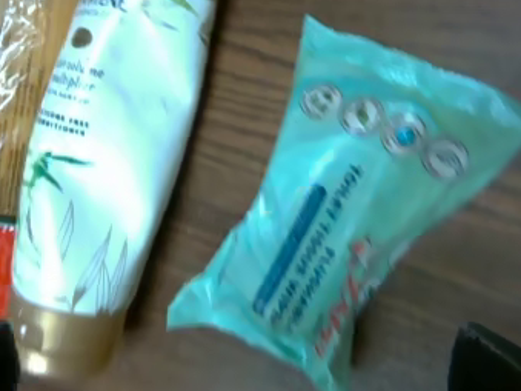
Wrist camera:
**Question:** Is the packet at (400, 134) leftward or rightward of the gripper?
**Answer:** right

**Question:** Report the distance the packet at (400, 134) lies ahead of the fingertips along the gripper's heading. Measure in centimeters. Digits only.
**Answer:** 8.0

